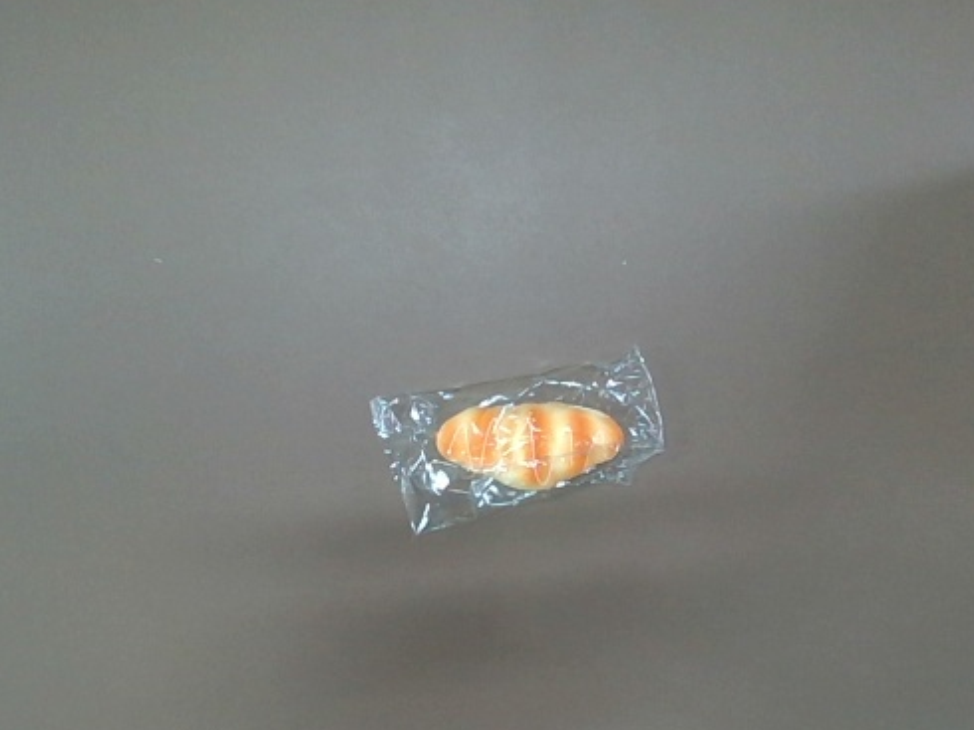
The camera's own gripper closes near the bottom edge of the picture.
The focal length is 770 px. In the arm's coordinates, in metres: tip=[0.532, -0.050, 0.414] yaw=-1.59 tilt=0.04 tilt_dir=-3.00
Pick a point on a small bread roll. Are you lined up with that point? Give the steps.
Small bread roll: pixel (531, 436)
Where the gripper would land: (474, 429)
Offset right in the image ~ 0.040 m
Offset up in the image ~ -0.004 m
Image right, in the arm's axes = (cos(yaw), sin(yaw)) = (cos(-1.59), sin(-1.59)) = (-0.019, -1.000)
Image up, in the arm's axes = (-sin(yaw), cos(yaw)) = (1.000, -0.019)
Move = offset right * image right + offset up * image up = 0.040 * (-0.019, -1.000) + (-0.004) * (1.000, -0.019) = (-0.005, -0.040) m
New position = tip + move = (0.532, -0.050) + (-0.005, -0.040) = (0.527, -0.090) m
Distance to move = sqrt((-0.005)**2 + (-0.040)**2) = 0.040 m
Lined up (within 0.02 m)? 0.040 >= 0.02, so no
